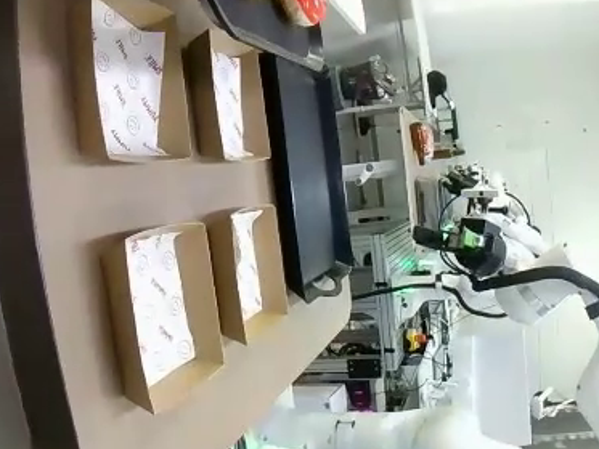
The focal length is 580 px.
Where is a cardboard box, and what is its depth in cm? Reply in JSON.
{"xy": [241, 324], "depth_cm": 61.4}
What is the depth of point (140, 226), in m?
0.492
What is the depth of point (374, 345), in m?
2.672
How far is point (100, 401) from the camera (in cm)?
42.6
